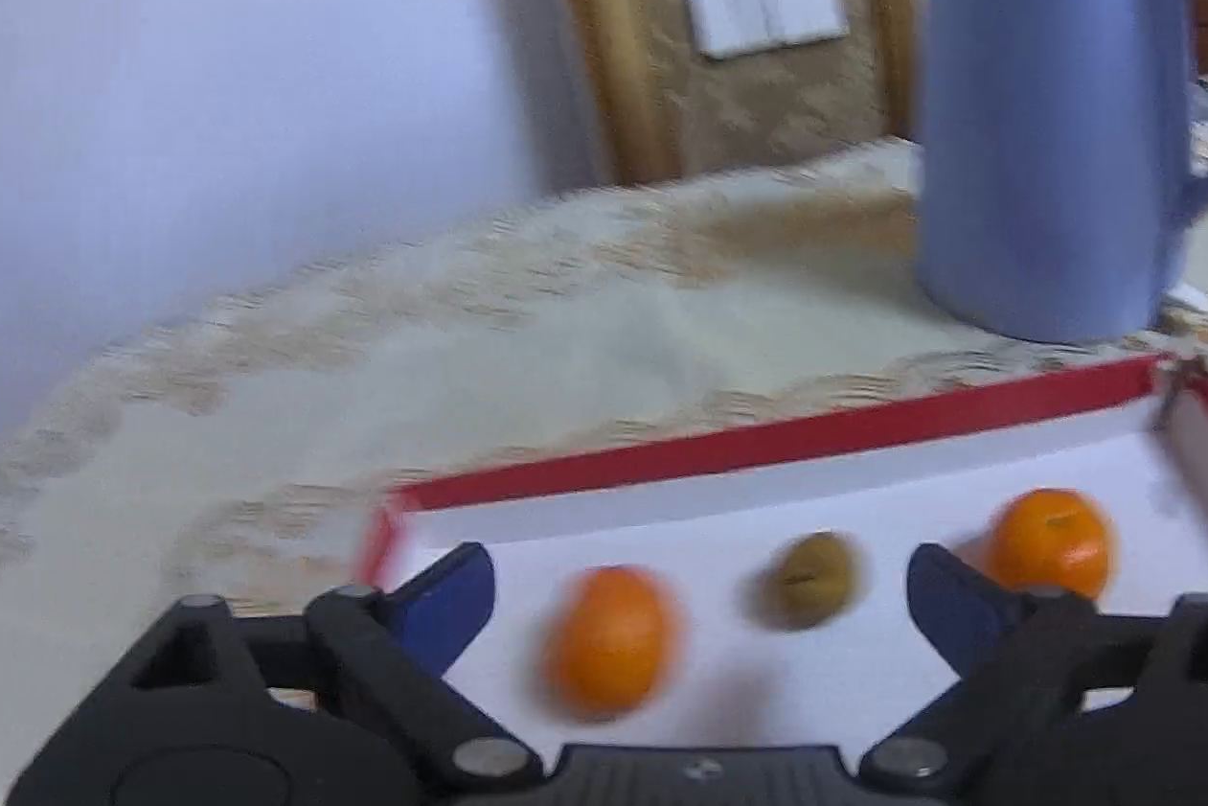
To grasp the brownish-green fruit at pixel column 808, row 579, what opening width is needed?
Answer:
3.2 centimeters
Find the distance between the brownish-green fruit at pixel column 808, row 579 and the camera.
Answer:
Maybe 20.8 centimeters.
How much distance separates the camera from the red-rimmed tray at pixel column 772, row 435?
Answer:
25.5 centimeters or so.
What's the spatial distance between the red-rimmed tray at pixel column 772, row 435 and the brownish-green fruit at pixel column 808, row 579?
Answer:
approx 6.2 centimeters
